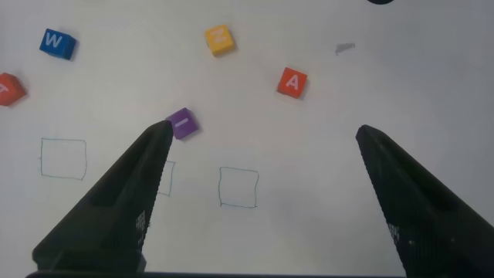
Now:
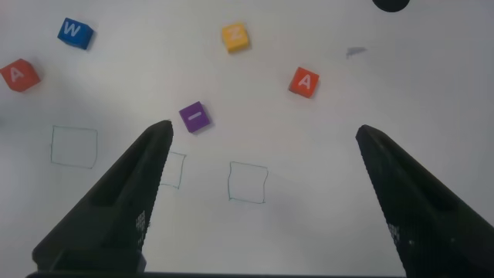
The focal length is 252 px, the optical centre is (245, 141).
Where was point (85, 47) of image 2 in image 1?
[68, 57]
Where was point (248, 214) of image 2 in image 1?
[241, 219]
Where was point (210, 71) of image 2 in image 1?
[196, 76]
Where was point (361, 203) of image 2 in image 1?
[355, 203]
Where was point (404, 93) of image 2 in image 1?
[395, 89]
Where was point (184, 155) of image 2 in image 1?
[174, 162]
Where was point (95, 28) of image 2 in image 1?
[77, 38]
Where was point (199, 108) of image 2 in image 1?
[186, 114]
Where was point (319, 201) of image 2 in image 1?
[312, 202]
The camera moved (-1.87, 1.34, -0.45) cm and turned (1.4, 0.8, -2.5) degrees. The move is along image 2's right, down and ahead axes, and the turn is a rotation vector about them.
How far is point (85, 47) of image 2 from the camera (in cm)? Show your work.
In image 1: (68, 57)
Lens distortion: small
Without the rotation = (68, 57) rotated by (-1.4, -0.8, 2.5) degrees = (68, 55)
Parallax in x = 68 - 85 = -17 px
Pixels from centre = 68 - 245 = -177 px
Depth = (focal length · move right - pixels from centre · move ahead) / parallax = (252 · (-1.87) - (-177) · (-0.45)) / (-17) = (-471.24 - 79.65) / (-17) = -550.89 / (-17) = 32.4 cm
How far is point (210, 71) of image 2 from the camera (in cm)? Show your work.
In image 1: (196, 76)
Lens distortion: small
Without the rotation = (196, 76) rotated by (-1.4, -0.8, 2.5) degrees = (195, 80)
Parallax in x = 195 - 210 = -15 px
Pixels from centre = 195 - 245 = -50 px
Depth = (focal length · move right - pixels from centre · move ahead) / parallax = (252 · (-1.87) - (-50) · (-0.45)) / (-15) = (-471.24 - 22.5) / (-15) = -493.74 / (-15) = 32.9 cm
